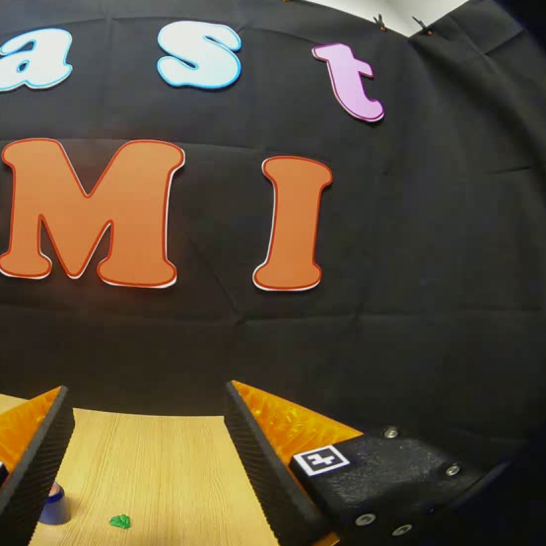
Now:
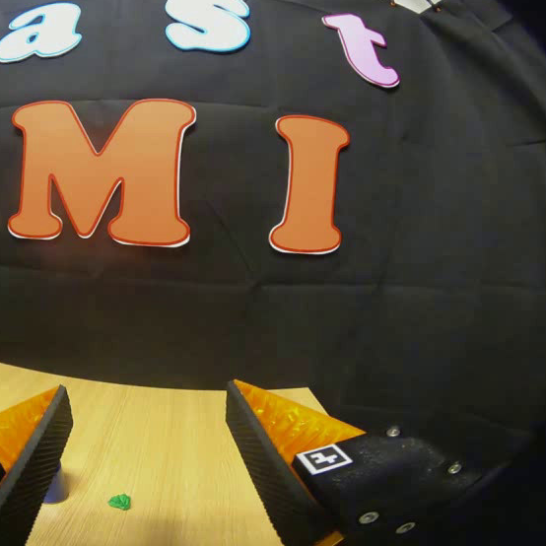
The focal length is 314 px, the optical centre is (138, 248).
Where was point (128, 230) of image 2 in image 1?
[116, 271]
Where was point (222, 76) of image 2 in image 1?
[211, 114]
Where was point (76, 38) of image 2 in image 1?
[66, 70]
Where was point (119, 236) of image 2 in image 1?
[108, 277]
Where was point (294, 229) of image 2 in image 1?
[276, 268]
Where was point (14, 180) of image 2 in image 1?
[3, 219]
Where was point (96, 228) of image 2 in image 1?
[85, 269]
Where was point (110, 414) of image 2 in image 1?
[103, 441]
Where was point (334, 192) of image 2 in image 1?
[316, 230]
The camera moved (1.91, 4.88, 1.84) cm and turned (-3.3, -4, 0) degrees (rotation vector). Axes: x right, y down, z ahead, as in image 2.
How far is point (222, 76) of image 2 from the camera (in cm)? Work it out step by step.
Same point in image 1: (211, 114)
Lens distortion: too large to triangulate
Estimated depth ≈ 51.0 cm
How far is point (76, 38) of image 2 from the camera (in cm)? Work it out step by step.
Same point in image 1: (66, 70)
Lens distortion: too large to triangulate
Estimated depth ≈ 54.6 cm
